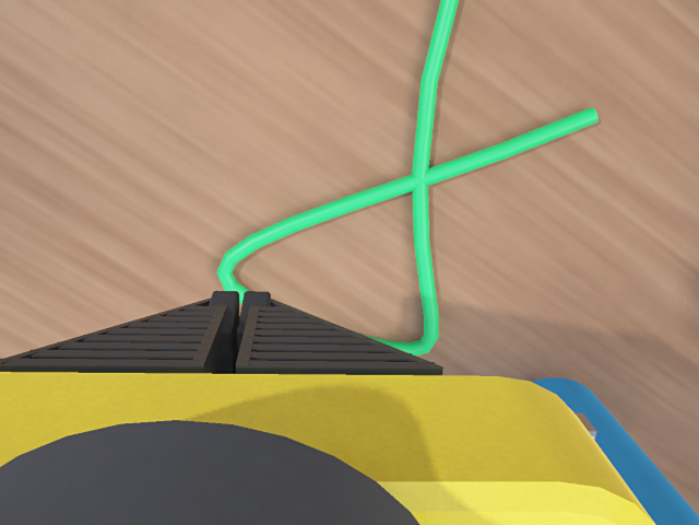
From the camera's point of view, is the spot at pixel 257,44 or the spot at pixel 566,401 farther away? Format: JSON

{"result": "spot at pixel 566,401"}

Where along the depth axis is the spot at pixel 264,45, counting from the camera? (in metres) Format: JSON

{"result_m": 0.209}

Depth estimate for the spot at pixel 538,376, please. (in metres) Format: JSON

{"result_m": 0.259}

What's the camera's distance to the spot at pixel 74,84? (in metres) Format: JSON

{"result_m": 0.208}

